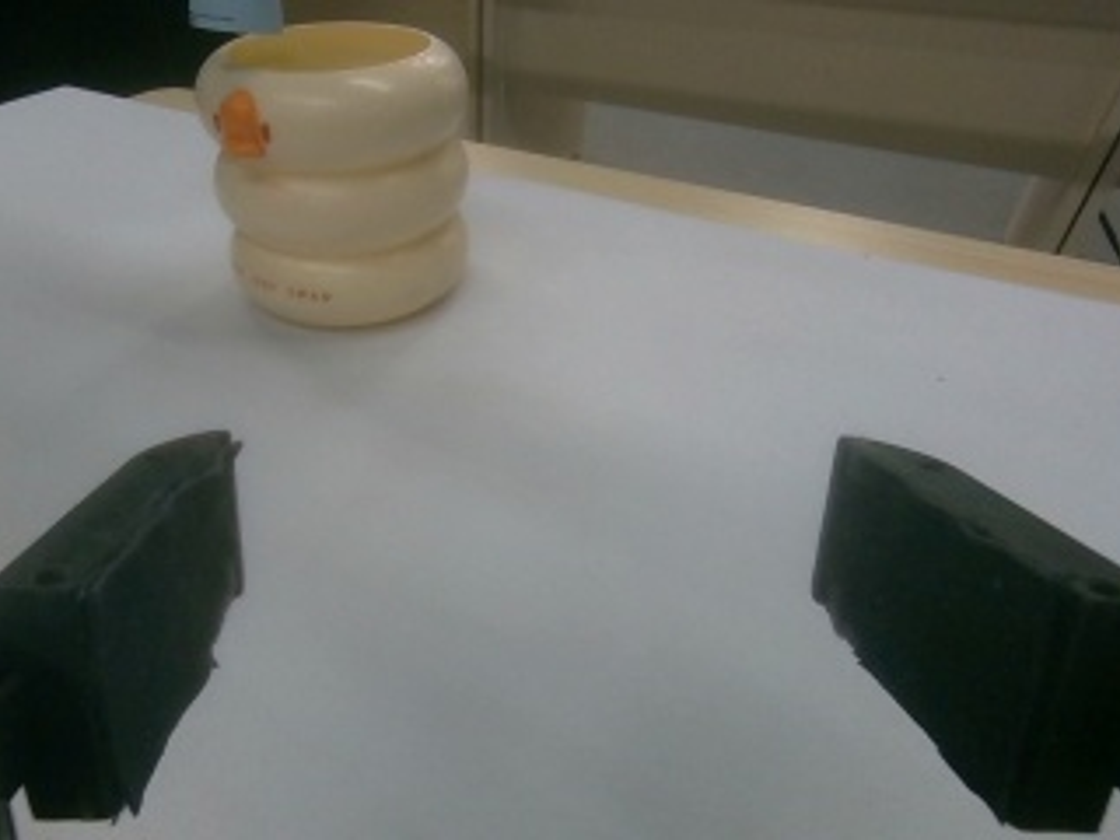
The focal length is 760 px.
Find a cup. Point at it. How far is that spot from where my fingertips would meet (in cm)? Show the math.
Where the fingertips would meet: at (518, 463), depth ~ 11.2 cm
Cup: at (330, 99), depth ~ 25.6 cm
Forward = object depth - fingertip depth = 25.6 - 11.2 = 14.4 cm
Right of the fingertips ~ -5.2 cm
Down from the fingertips ~ -11.4 cm
Distance = sqrt(forward**2 + right**2 + down**2) = sqrt(14.4**2 + (-5.2)**2 + (-11.4)**2) = 19.1 cm
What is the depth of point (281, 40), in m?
0.311
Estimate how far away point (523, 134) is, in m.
1.863
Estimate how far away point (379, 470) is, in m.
0.249
